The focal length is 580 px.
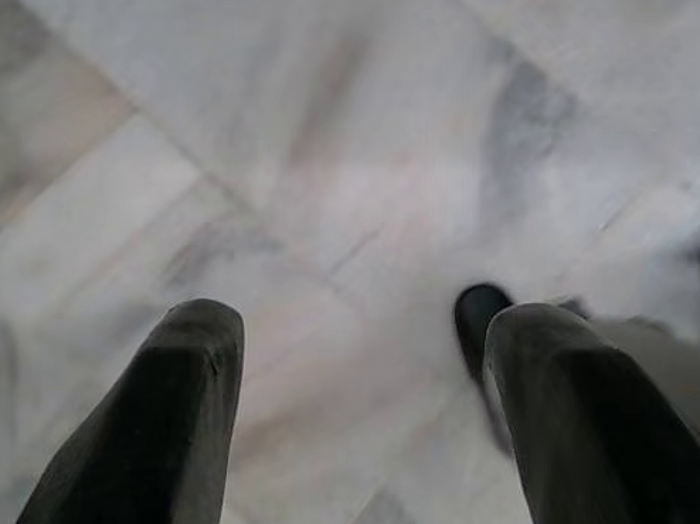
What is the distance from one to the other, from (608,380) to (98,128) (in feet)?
2.328

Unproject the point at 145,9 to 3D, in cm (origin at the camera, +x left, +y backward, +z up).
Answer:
(23.6, -67.0, 29.1)

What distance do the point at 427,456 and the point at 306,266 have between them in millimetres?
247

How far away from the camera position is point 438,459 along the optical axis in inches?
24.56

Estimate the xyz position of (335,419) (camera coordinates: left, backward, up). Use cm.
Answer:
(1.6, -63.7, -17.7)

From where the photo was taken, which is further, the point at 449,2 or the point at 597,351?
the point at 449,2

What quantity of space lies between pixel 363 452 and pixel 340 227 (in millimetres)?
251

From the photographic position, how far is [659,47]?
61.1 centimetres

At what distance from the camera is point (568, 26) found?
620 mm

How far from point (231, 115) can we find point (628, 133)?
425 mm

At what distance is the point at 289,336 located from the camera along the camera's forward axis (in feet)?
2.115

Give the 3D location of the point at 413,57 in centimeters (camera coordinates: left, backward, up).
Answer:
(-6.8, -63.6, 22.0)

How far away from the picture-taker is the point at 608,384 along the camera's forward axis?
0.069 meters

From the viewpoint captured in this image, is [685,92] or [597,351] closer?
[597,351]

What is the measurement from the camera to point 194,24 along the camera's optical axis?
66.3 centimetres

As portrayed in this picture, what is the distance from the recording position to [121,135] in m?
0.672

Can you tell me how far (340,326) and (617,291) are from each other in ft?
0.960

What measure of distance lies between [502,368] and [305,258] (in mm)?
550

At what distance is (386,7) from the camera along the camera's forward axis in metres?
0.640

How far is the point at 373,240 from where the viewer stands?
0.636 metres

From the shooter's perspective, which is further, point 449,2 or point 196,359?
point 449,2
